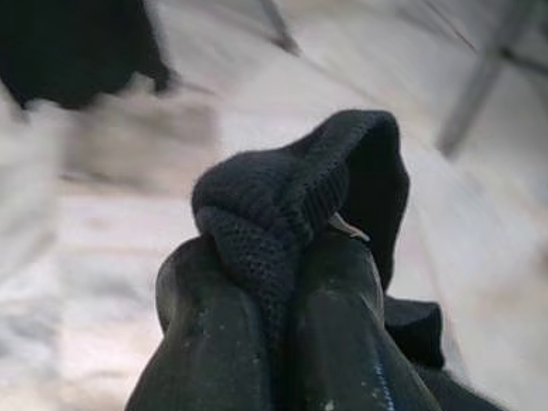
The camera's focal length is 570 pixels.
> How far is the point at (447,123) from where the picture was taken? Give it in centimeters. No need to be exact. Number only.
111
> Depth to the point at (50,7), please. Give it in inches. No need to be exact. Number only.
34
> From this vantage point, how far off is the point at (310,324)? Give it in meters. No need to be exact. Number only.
0.07
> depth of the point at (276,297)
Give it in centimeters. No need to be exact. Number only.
7
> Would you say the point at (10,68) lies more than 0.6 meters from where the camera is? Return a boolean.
true
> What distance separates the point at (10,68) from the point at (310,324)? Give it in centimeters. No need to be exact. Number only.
102
